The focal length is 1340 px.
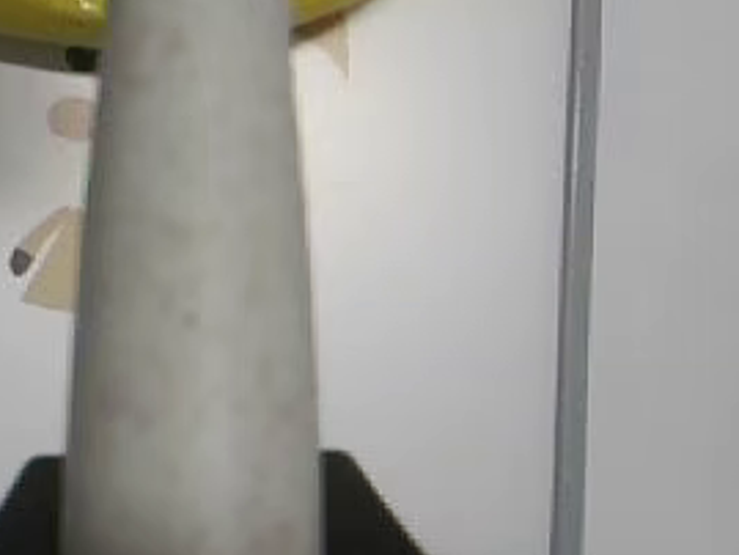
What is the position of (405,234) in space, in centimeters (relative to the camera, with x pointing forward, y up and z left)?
(33.2, 1.0, -0.9)

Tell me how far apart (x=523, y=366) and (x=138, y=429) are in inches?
10.03

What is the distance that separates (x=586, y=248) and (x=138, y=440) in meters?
0.266

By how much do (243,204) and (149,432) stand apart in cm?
1.8

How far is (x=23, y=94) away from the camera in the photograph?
12.32 inches

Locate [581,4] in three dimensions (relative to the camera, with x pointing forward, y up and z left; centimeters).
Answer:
(34.8, 6.9, -5.2)

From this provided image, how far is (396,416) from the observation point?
328 millimetres

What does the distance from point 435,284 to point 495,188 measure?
2.9cm

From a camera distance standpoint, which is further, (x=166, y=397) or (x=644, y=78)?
(x=644, y=78)

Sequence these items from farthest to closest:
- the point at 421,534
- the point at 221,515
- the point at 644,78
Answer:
the point at 644,78 > the point at 421,534 > the point at 221,515

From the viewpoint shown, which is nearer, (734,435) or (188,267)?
(188,267)

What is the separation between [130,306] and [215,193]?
0.010m

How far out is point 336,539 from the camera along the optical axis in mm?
100

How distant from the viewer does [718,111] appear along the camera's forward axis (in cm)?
36.0

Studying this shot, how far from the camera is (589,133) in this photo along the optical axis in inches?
13.63

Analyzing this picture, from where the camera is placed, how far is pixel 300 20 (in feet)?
1.016

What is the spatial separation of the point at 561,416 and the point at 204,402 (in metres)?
0.257

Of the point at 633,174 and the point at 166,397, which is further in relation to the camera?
the point at 633,174

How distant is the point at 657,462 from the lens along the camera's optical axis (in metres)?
0.347

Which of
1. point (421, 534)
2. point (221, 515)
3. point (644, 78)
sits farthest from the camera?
point (644, 78)

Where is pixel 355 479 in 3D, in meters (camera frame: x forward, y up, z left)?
(0.113, -0.017, 0.001)

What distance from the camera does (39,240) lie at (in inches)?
12.24

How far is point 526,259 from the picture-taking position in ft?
1.113
